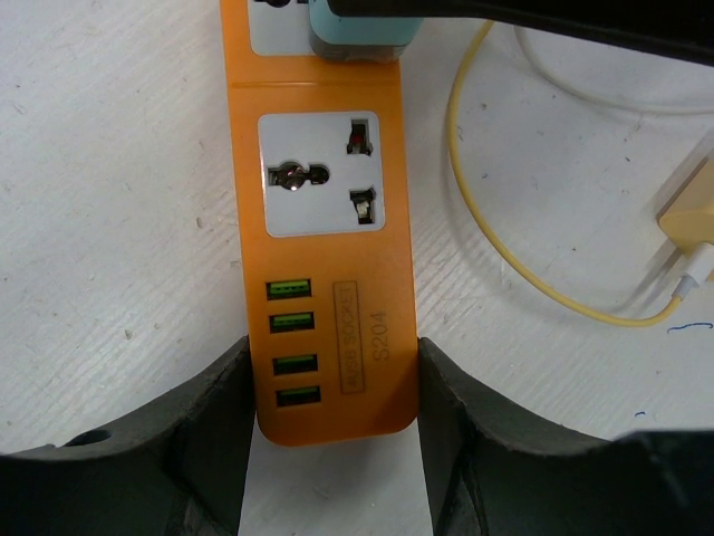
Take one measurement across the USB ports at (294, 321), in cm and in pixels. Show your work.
Actual size: about 1.2 cm
Edges: (270, 324), (313, 320)
Apparent size = sqrt((313 - 270)^2 + (324 - 320)^2) = 43 px
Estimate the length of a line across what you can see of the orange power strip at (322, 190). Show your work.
Actual size: about 11.1 cm
Edges: (311, 55), (343, 439)
Apparent size = sqrt((343 - 311)^2 + (439 - 55)^2) = 385 px
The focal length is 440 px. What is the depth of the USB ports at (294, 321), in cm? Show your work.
Depth = focal length * actual size / apparent size = 440 * 1.2 / 43 = 12.3 cm
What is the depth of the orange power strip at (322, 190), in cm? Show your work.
Depth = focal length * actual size / apparent size = 440 * 11.1 / 385 = 12.7 cm
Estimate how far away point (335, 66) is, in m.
0.123
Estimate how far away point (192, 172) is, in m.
0.149
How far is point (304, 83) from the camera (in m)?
0.122
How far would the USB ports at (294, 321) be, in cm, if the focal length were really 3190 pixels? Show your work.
Depth = focal length * actual size / apparent size = 3190 * 1.2 / 43 = 89.0 cm
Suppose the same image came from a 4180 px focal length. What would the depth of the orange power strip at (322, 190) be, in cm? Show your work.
Depth = focal length * actual size / apparent size = 4180 * 11.1 / 385 = 120.5 cm
